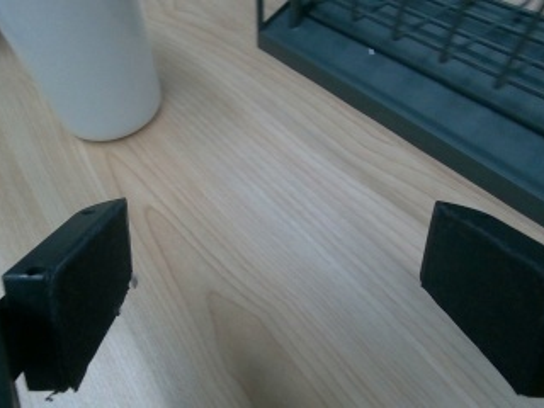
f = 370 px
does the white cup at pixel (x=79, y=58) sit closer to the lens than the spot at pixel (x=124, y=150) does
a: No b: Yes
b
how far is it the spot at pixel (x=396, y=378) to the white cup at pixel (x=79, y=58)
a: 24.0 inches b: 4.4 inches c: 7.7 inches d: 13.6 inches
c
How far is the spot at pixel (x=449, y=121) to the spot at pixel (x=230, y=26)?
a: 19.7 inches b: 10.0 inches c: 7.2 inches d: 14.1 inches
c
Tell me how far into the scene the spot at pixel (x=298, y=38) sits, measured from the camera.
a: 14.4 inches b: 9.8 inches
b
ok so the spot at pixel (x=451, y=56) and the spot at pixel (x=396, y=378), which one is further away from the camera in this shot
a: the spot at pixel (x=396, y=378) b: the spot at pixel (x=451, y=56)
b
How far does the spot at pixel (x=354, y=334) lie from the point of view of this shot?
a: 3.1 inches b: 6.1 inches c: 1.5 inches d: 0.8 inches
b
